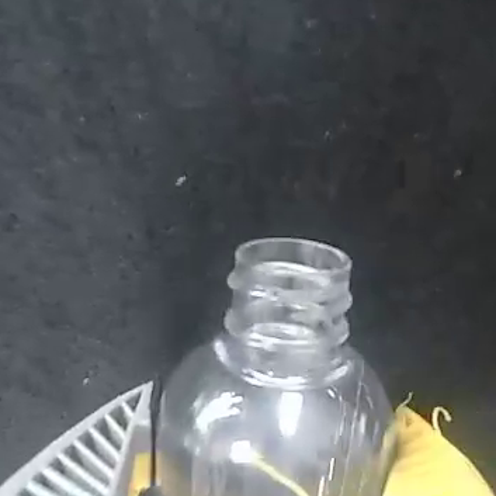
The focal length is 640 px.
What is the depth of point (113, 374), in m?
0.133
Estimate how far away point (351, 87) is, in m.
0.109
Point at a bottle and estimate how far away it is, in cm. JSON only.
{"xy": [274, 448], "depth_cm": 9.7}
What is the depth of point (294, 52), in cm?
10.7
